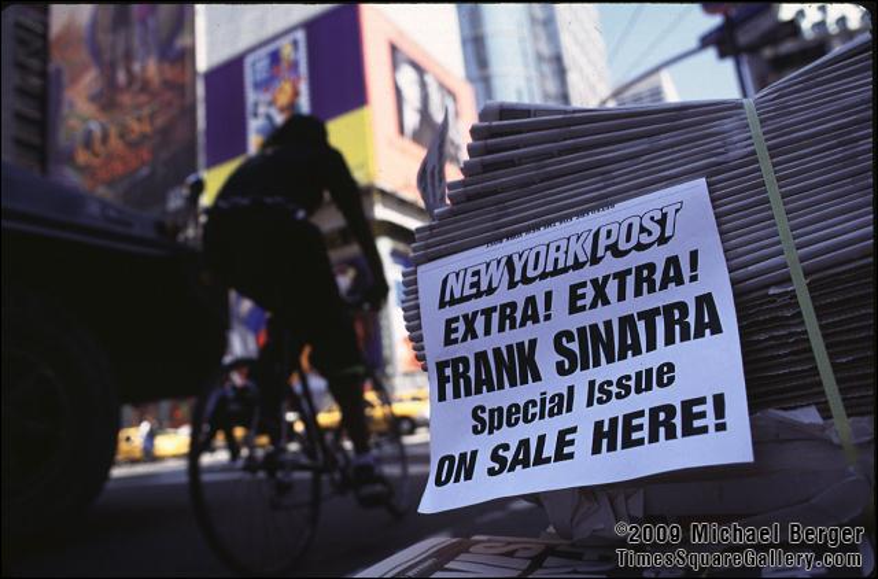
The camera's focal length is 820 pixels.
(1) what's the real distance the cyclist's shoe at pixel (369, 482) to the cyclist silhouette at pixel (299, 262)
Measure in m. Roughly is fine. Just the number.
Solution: 0.9
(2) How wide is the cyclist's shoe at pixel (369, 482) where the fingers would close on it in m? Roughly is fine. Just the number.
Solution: 0.1
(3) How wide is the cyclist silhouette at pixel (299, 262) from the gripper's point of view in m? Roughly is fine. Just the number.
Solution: 0.5
